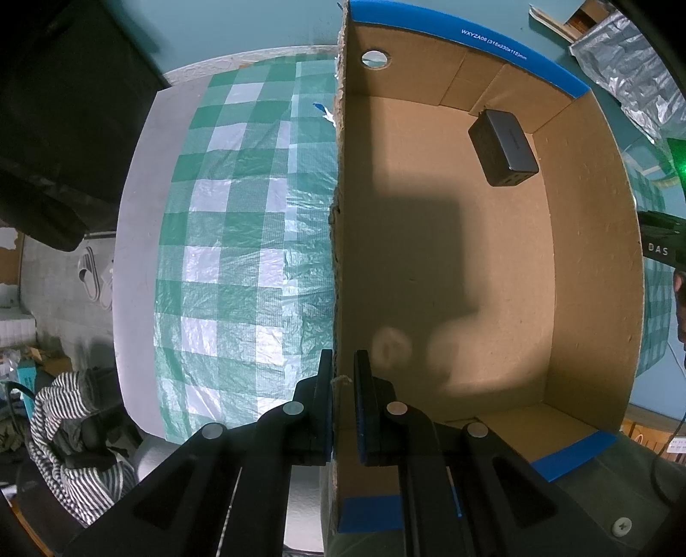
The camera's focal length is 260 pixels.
Compute the depth of the black charger block seen at x=504, y=148 in camera coordinates.
16.6cm
What is the depth value of the green-and-white checked cloth seen at x=240, y=240?
19.9cm
Roughly how far is the black charger block seen at x=504, y=148 from the green-and-white checked cloth seen at x=240, y=240 in the actual scene?
23.4cm
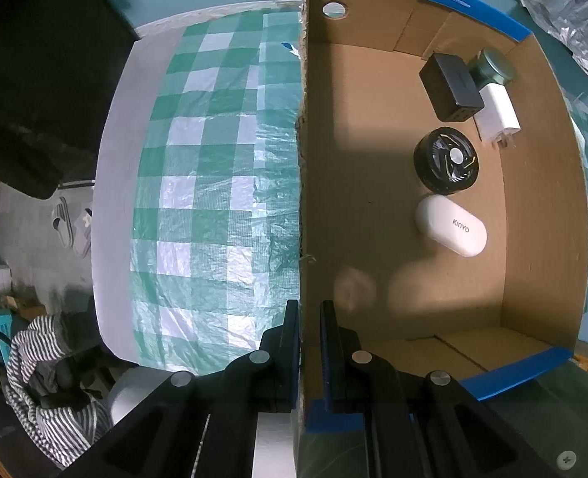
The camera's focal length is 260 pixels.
Compute the depth of the round black fan seen at x=445, y=164 in camera coordinates.
18.0cm
What is the depth value of the surface at x=239, y=202?
21.4cm
Roughly how far is the surface at x=259, y=227 from the round black fan seen at x=445, y=164 in the actual scene?
16.7cm
